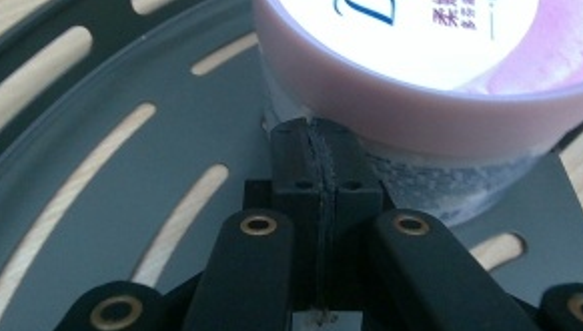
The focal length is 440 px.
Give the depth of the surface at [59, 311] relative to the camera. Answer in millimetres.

126 millimetres

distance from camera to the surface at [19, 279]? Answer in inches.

5.1 inches

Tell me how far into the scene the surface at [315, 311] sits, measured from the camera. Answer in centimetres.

8.6 centimetres

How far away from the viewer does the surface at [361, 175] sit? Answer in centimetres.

8.0 centimetres

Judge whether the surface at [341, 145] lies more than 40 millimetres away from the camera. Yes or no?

yes

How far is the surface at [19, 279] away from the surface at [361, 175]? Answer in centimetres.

11.4 centimetres

